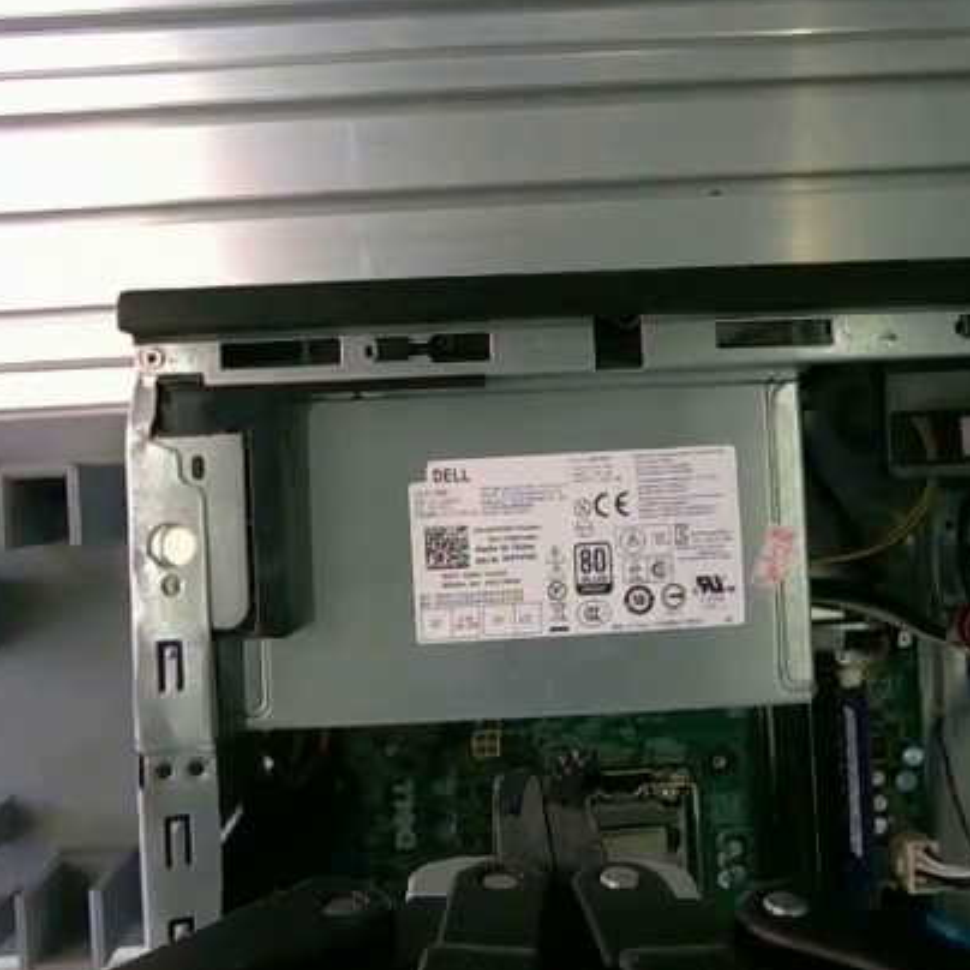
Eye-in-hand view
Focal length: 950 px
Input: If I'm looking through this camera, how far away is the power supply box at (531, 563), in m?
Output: approximately 0.222 m
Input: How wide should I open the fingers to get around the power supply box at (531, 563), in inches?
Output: approximately 3.0 in
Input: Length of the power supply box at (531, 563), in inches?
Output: approximately 4.2 in
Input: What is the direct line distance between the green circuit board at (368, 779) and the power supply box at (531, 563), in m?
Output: approximately 0.177 m
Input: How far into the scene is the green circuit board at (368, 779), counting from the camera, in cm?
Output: approximately 35.8 cm
